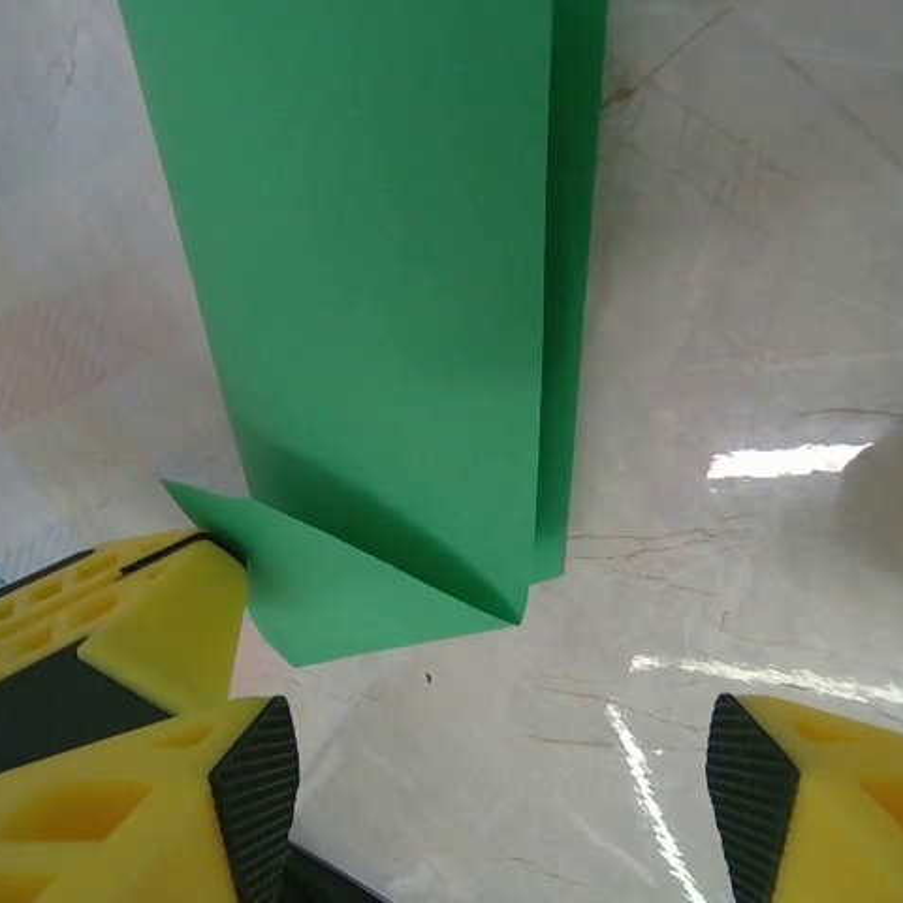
Say whether the arm needs to shift left or right to align with the green sheet at pixel (379, 177).
left

Depth estimate for the green sheet at pixel (379, 177), please. (in inches) Number only.
4.3

